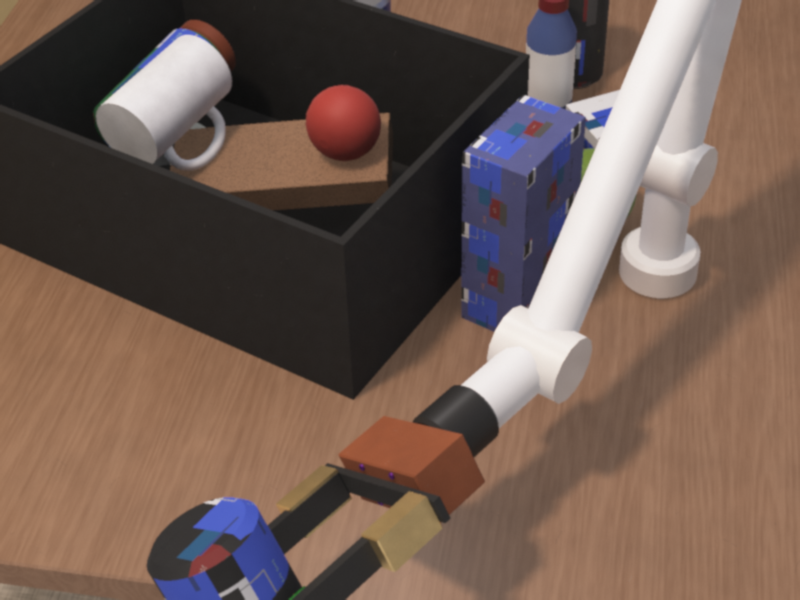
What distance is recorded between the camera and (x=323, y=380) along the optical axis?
3.890 ft

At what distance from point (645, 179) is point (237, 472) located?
418 mm

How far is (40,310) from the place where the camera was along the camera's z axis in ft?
4.164

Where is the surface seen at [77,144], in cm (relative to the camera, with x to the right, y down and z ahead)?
(-26.8, -12.9, 117.2)

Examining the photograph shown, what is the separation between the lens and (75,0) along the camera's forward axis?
1663 millimetres

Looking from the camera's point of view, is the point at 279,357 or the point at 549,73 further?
the point at 549,73

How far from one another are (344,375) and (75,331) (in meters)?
0.257

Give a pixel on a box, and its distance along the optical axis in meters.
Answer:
(516, 205), 1.126 meters

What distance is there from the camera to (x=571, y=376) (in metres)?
1.028

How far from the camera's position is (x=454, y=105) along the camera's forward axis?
1.325 meters

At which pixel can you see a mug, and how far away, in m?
(168, 104), 1.224 m

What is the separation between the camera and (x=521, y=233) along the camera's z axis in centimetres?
114.1

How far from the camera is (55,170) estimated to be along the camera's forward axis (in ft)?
3.979

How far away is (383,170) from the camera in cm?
125.7

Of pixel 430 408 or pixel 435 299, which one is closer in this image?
pixel 430 408

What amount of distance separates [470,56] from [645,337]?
298mm

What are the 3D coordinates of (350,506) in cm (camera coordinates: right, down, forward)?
(-3.8, 16.0, 109.6)

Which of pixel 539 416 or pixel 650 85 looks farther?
pixel 539 416

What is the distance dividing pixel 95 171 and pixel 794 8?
858 millimetres
